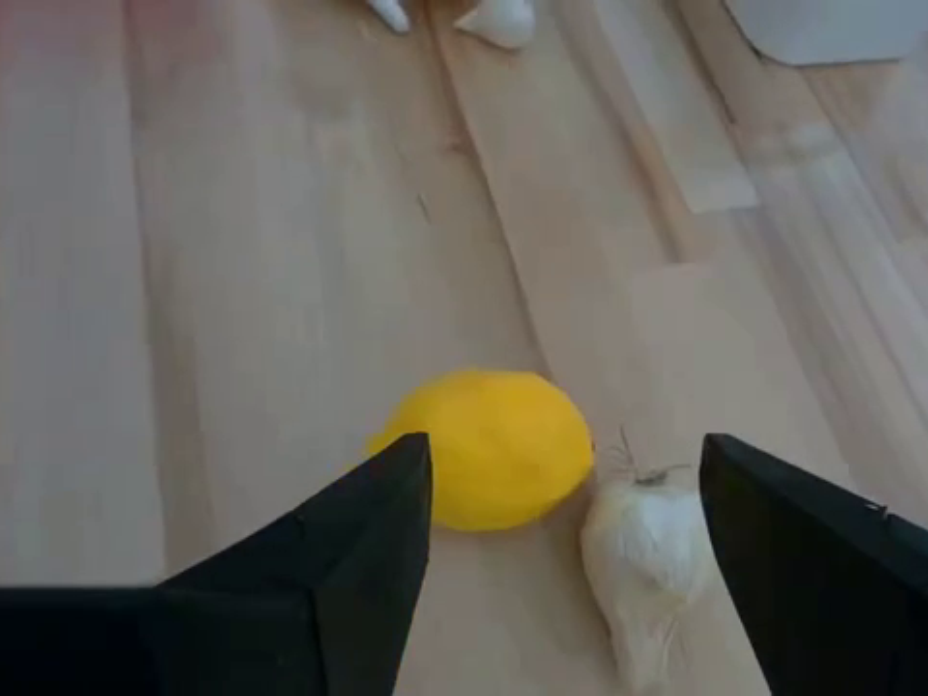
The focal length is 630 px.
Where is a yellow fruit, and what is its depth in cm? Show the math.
Position in the image: (501, 424)
Edge pixels: (430, 383), (548, 508)
Size in the image = √((548 - 430)² + (508 - 383)²) = 172 px
True size ≈ 5.2 cm
Depth = focal length × true size / size in the image = 630 × 5.2 / 172 = 19.0 cm
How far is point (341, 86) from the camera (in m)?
0.28
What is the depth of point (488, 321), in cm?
24.8
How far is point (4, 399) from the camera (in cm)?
19.9
